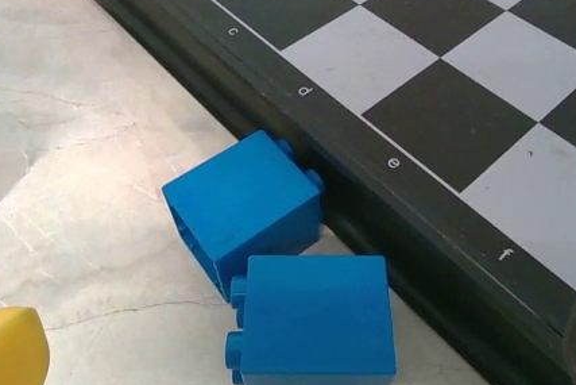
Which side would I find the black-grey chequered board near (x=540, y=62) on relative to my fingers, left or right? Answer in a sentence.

For alignment with the black-grey chequered board, the direction of travel is right.

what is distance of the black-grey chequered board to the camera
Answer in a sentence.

The black-grey chequered board appears at a camera distance of 18.4 cm.

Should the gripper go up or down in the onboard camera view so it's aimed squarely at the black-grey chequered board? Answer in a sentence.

Pointing the TCP at the black-grey chequered board means moving it in the image up.

